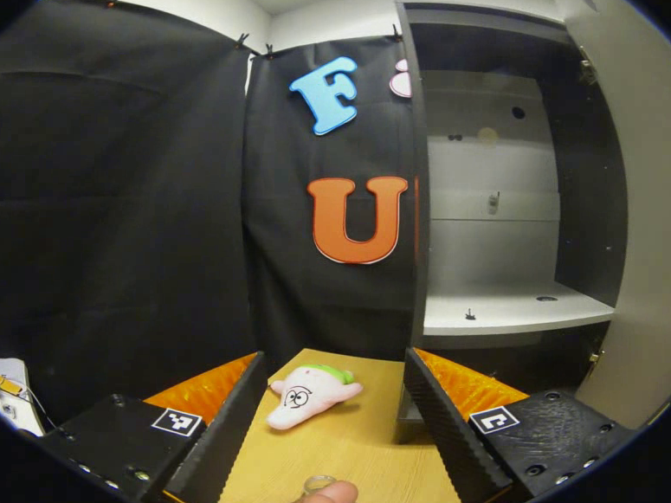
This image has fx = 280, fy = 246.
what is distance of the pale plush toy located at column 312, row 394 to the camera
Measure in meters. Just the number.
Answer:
0.472
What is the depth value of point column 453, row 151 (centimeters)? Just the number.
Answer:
49.8
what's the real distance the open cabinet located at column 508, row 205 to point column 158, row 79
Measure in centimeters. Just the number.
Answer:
98.6
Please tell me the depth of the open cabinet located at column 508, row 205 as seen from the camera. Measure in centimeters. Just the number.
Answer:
47.8
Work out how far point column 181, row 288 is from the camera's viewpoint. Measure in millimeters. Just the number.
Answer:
717
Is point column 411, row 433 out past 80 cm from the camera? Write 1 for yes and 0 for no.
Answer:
0
